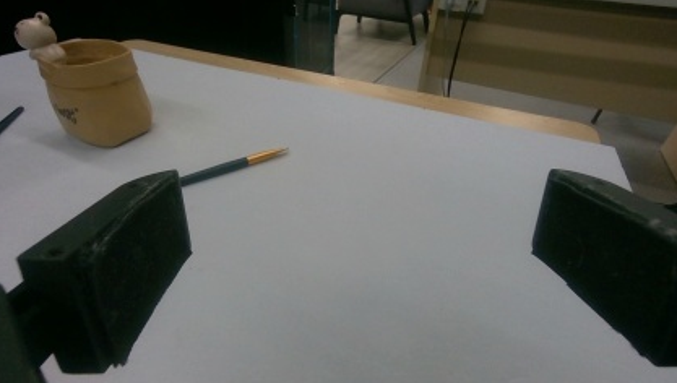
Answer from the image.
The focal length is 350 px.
how far past the tan cup @ x=94, y=90 is pixel x=278, y=91, depth-wise
Measure in cm. Round it. Just the number.
15
Estimate depth: pixel x=484, y=49. Measure in cm. Round it. Just the number.
141
So how far is the tan cup @ x=94, y=90 from pixel x=34, y=106, in cm? Round it. Just the number.
17
Give an estimate of the distance between pixel x=31, y=94 and pixel x=278, y=91. Measure in cm. Round it. Just the number.
29
